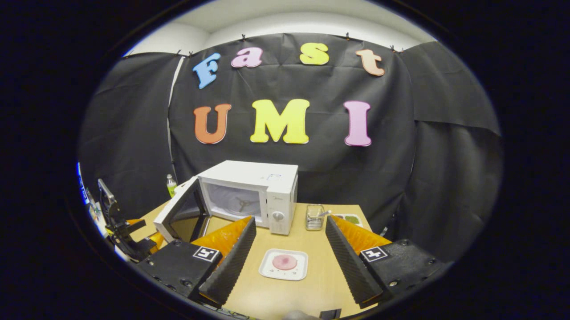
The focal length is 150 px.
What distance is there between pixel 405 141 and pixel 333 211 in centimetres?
68.7

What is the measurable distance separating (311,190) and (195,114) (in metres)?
1.00

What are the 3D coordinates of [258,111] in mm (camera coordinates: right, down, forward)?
(-170, -358, 806)

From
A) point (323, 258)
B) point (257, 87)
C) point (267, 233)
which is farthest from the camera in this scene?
point (257, 87)

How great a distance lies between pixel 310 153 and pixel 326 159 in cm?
10.4

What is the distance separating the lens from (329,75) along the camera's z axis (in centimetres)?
68.7

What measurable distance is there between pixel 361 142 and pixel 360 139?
1.9 centimetres

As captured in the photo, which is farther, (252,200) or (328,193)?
(328,193)

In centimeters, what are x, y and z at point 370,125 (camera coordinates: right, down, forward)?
(49.7, -25.8, 71.4)

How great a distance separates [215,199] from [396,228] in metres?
1.24

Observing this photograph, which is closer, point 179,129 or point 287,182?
point 287,182

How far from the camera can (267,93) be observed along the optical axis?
2.539ft

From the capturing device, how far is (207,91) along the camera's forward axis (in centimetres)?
75.8

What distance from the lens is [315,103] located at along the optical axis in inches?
29.79

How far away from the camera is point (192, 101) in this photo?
0.77m

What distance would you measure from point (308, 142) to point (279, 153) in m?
0.19

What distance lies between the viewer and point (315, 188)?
0.88 meters

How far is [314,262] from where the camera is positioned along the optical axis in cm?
37.0

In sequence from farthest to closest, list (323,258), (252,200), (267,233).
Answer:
(252,200), (267,233), (323,258)

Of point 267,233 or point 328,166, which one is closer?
point 267,233

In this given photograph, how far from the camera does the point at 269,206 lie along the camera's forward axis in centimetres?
47.9

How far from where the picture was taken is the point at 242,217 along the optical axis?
57.4 centimetres

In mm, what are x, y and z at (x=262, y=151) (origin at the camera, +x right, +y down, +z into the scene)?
(-148, -81, 869)
